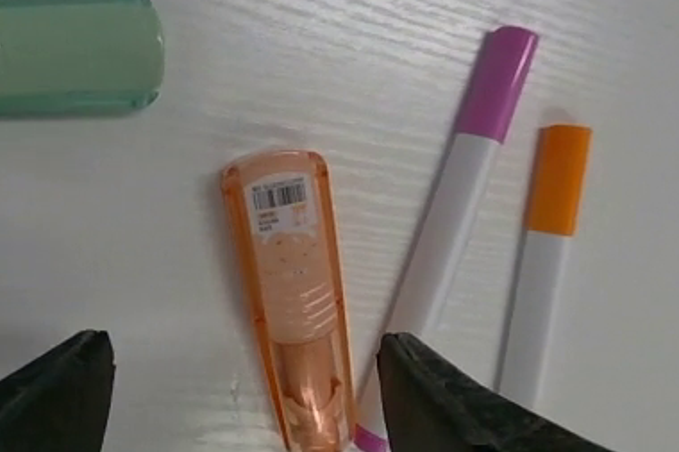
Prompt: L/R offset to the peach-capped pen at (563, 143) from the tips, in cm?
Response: Right 8.7 centimetres

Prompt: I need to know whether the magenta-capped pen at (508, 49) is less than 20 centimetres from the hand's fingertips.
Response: Yes

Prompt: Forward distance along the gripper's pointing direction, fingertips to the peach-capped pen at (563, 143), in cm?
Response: About 6.6 centimetres

